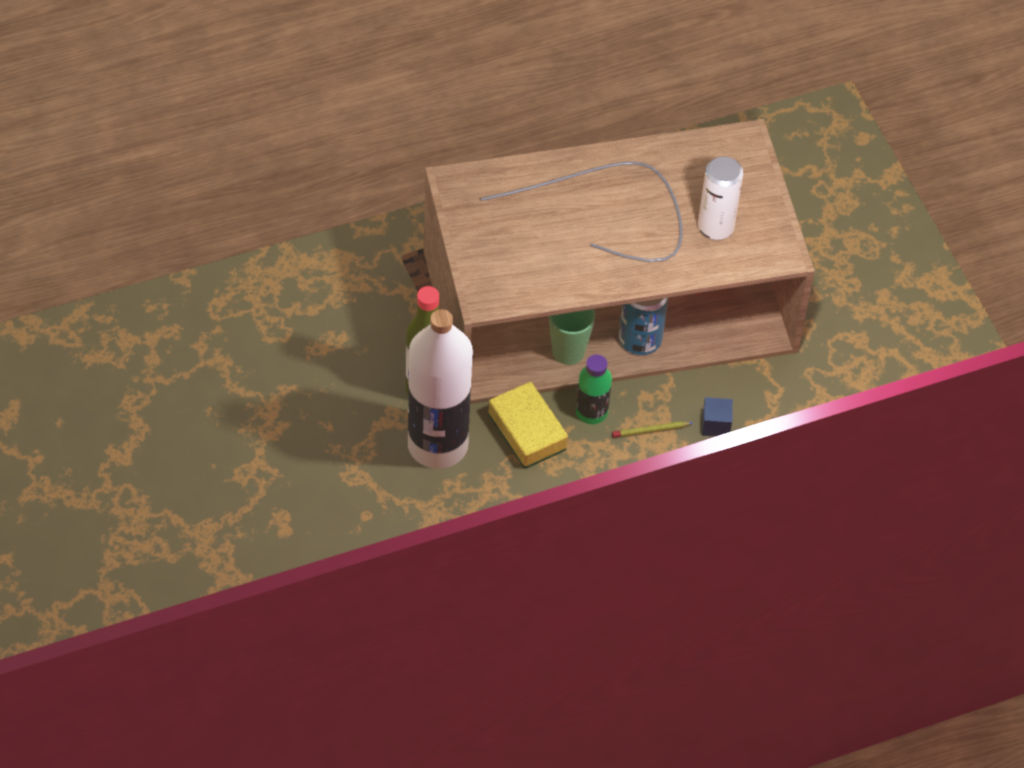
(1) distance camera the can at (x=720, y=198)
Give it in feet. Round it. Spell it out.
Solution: Fourteen feet.
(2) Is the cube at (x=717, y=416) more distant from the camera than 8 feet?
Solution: Yes.
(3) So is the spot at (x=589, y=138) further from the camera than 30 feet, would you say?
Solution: No.
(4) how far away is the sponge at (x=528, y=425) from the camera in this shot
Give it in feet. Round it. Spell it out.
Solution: Fourteen feet.
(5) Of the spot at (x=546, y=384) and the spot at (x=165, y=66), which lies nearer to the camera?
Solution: The spot at (x=546, y=384).
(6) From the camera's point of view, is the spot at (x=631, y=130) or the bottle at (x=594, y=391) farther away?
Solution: The spot at (x=631, y=130).
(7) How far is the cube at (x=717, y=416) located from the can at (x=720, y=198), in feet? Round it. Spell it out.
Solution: One foot.
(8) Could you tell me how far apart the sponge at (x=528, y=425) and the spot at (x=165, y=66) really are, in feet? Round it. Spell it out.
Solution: Five feet.
